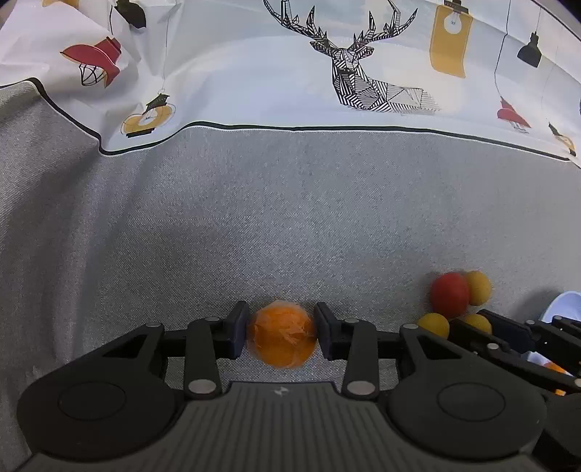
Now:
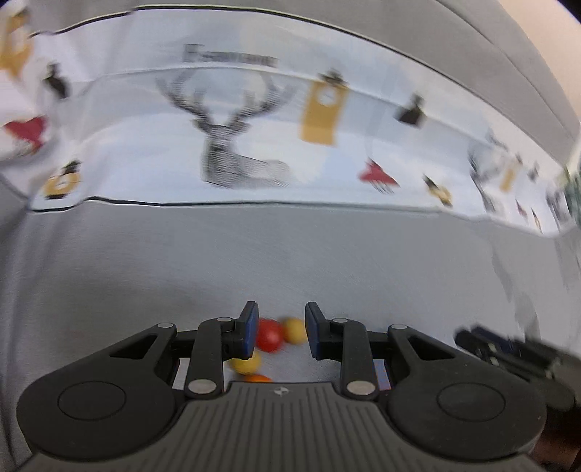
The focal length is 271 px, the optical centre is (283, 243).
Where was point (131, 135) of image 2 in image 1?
[234, 60]
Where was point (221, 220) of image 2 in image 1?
[371, 146]
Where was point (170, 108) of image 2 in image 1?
[280, 30]
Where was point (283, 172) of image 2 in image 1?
[425, 100]
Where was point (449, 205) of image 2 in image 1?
[574, 154]
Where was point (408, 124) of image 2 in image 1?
[529, 64]
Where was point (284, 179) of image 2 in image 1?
[428, 107]
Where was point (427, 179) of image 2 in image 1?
[551, 125]
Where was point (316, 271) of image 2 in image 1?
[483, 214]
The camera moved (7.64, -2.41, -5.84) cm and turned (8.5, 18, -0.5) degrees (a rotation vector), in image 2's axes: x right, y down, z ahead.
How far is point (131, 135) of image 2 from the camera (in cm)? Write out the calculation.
Match in image 1: (234, 60)
Lens distortion: too large to triangulate
Depth by eye: about 31.9 cm
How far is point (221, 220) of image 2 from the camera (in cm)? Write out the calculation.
Match in image 1: (371, 146)
Lens distortion: too large to triangulate
Depth by eye: about 30.4 cm
